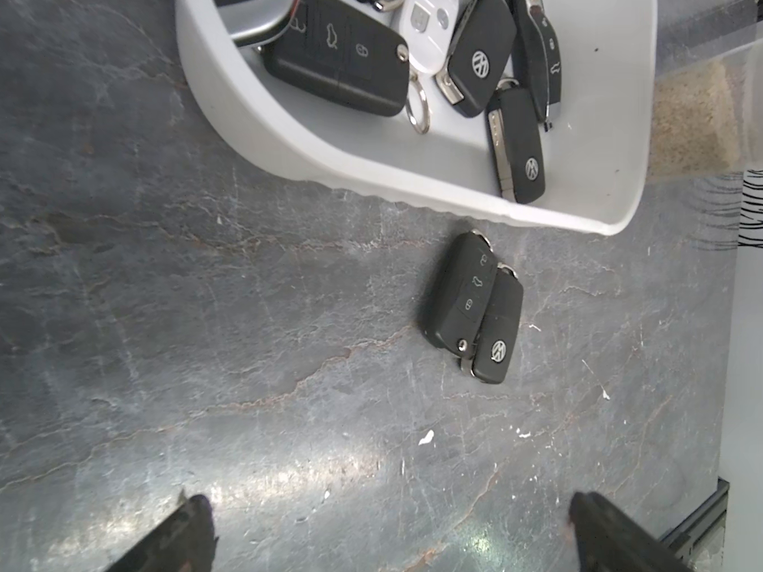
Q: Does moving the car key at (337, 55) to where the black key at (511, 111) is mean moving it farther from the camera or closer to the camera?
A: farther
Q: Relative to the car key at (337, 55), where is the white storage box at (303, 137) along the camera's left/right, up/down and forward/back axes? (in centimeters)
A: 0.1 left, 5.2 down, 5.5 back
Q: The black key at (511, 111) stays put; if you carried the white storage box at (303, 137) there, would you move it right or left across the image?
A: right
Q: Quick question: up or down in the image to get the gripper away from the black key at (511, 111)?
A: down
